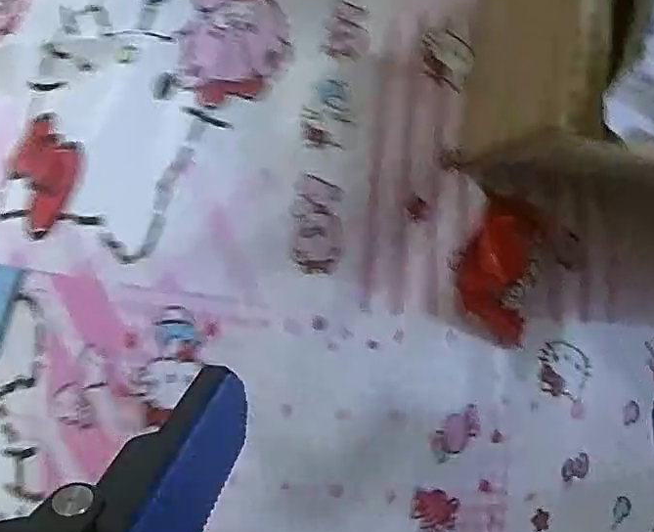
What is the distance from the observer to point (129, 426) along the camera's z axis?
17.2 centimetres

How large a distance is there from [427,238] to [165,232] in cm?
7.9

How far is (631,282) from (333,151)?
10.4 centimetres

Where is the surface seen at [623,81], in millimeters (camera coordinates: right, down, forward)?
(82, -52, 149)

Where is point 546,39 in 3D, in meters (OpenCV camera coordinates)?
(0.038, -0.040, 0.095)

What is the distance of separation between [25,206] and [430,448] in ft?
0.49

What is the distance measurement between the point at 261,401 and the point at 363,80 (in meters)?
0.10

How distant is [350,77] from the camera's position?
190 millimetres

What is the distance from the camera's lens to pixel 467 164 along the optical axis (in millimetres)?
185

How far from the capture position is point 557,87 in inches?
3.52

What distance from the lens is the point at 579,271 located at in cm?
17.8

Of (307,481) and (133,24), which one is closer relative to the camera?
(307,481)

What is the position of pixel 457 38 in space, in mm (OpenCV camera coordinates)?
(43, -78, 194)

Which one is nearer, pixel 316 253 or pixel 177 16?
pixel 316 253

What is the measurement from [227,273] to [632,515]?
14.6 cm

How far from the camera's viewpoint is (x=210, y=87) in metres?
0.19

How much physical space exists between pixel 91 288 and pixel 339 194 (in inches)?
3.25

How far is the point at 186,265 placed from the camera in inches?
6.94

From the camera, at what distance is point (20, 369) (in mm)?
176

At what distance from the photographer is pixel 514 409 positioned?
17.0 cm

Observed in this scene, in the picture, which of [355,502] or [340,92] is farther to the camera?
[340,92]
